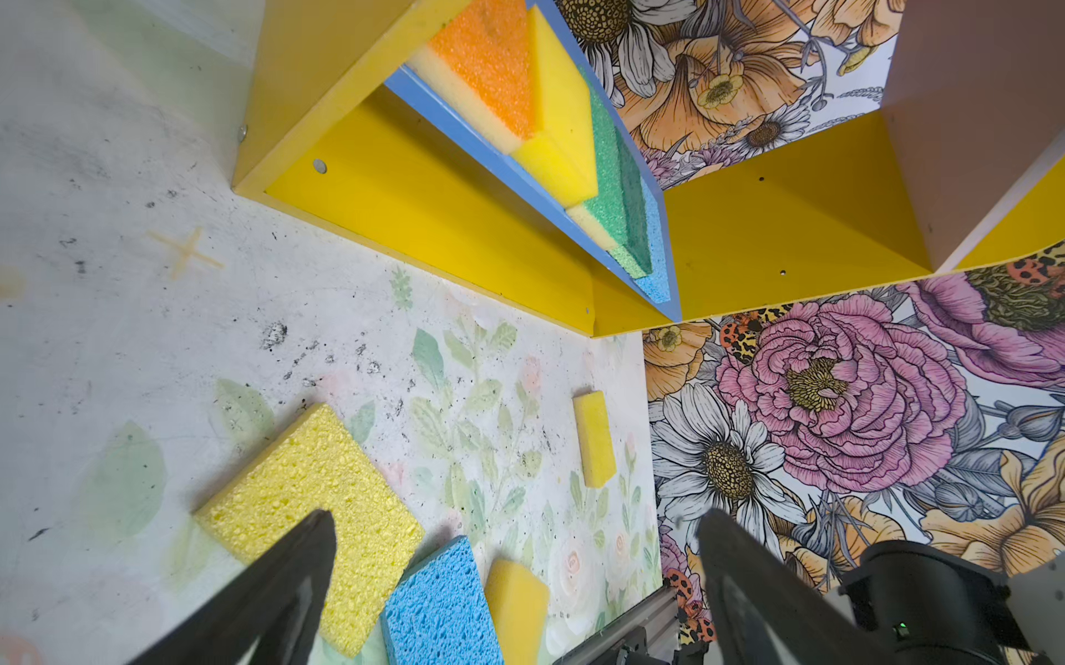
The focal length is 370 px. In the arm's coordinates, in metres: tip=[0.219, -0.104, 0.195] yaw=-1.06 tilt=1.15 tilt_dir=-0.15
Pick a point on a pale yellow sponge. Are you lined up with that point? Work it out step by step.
Pale yellow sponge: at (556, 155)
Spot straight below the gripper: (241, 501)
Offset right in the picture ≈ 0.066 m
Offset up in the picture ≈ 0.169 m
Picture right, in the arm's axes = (cos(yaw), sin(yaw)) = (cos(-1.06), sin(-1.06)) = (0.489, -0.872)
Picture up, in the arm's axes = (-sin(yaw), cos(yaw)) = (0.872, 0.489)
Move = offset right × picture right + offset up × picture up = 0.066 × (0.489, -0.872) + 0.169 × (0.872, 0.489) = (0.180, 0.025) m
Target = tip + move = (0.219, -0.104) + (0.180, 0.025) = (0.399, -0.079) m
Distance to move = √(0.180² + 0.025²) = 0.182 m
Lined up (within 0.02 m)? 0.182 ≥ 0.02, so no
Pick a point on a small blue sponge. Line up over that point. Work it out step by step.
Small blue sponge: at (438, 627)
Spot straight below the gripper: (241, 501)
Offset right in the picture ≈ 0.141 m
Offset up in the picture ≈ -0.087 m
Picture right, in the arm's axes = (cos(yaw), sin(yaw)) = (cos(-1.06), sin(-1.06)) = (0.489, -0.872)
Picture up, in the arm's axes = (-sin(yaw), cos(yaw)) = (0.872, 0.489)
Move = offset right × picture right + offset up × picture up = 0.141 × (0.489, -0.872) + (-0.087) × (0.872, 0.489) = (-0.007, -0.165) m
Target = tip + move = (0.219, -0.104) + (-0.007, -0.165) = (0.212, -0.269) m
Distance to move = √((-0.007)² + (-0.165)²) = 0.165 m
Already lined up (within 0.02 m)? 0.165 ≥ 0.02, so no
